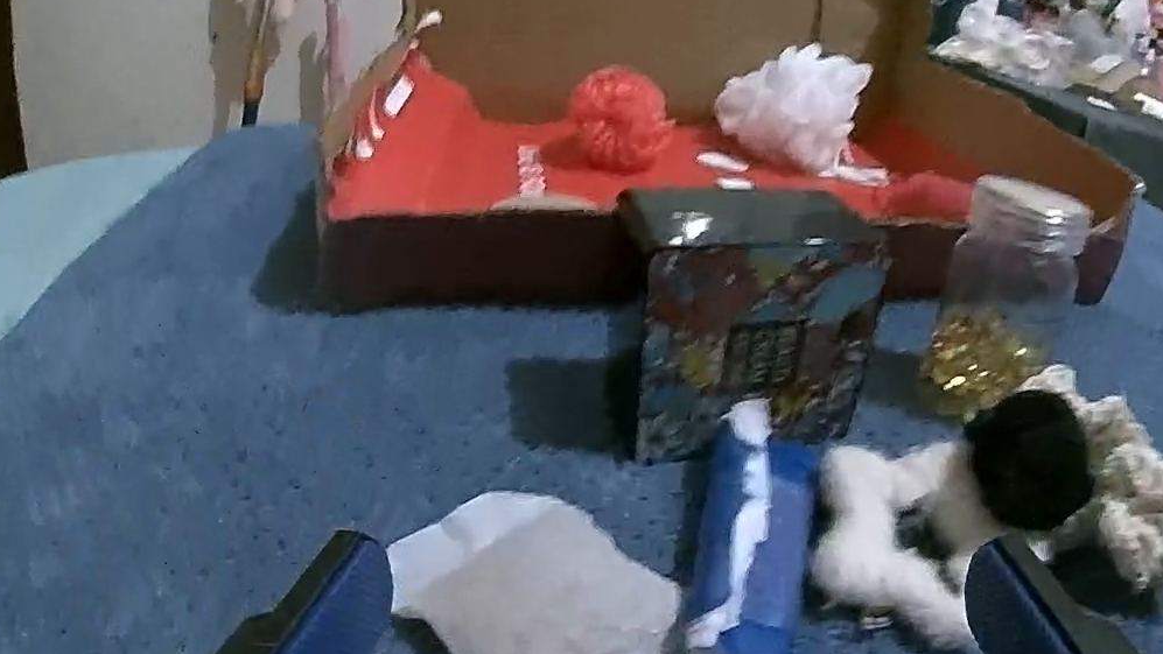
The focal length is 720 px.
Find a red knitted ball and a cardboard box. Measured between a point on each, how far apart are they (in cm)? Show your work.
Red knitted ball: pixel (618, 107), depth ≈ 37.6 cm
Cardboard box: pixel (436, 223), depth ≈ 23.1 cm
Offset in the image plane ≈ 9.9 cm
Depth offset = 37.6 - 23.1 = 14.5 cm
Straight-line distance = sqrt(offset in the image plane^2 + depth offset^2) = sqrt(9.9^2 + 14.5^2) = 17.6 cm
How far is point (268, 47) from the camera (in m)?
1.061
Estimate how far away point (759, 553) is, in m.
0.153
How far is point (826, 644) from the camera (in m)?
0.146
